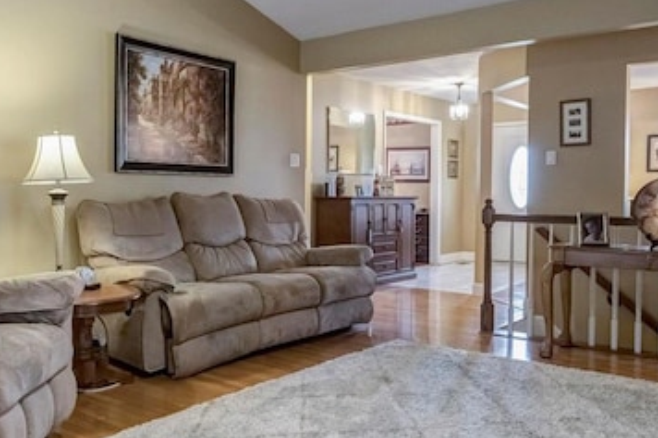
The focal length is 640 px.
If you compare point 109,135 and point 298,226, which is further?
point 298,226

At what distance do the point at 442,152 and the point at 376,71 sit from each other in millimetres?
2521

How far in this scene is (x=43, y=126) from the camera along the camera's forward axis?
369 cm

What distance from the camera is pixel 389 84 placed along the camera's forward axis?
813cm

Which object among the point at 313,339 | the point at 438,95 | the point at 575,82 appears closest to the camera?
the point at 313,339

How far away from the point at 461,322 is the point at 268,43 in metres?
2.78

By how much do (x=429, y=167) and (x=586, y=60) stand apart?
4.29 meters

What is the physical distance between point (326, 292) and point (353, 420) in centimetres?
157

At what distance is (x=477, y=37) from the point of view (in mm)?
4839

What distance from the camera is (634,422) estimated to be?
2.94 m

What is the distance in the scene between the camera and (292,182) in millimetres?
5803

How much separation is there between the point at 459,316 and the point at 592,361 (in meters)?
1.33

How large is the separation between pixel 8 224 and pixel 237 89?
7.32ft

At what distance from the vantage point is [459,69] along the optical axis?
735cm

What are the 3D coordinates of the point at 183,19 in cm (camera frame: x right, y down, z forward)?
(-108, -148, 460)

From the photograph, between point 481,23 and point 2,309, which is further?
point 481,23

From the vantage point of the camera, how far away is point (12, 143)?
139 inches

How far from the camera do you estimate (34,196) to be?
3.68 metres

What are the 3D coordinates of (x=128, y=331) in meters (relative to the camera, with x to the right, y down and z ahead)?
(-1.11, 0.62, 3.41)

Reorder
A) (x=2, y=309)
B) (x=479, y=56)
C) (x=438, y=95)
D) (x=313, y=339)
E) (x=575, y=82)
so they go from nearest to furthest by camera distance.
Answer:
(x=2, y=309) → (x=313, y=339) → (x=575, y=82) → (x=479, y=56) → (x=438, y=95)

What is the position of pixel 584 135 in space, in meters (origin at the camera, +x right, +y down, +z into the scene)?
(1.93, -0.64, 5.18)

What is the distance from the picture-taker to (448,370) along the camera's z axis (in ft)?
11.9

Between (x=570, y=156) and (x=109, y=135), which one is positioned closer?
(x=109, y=135)
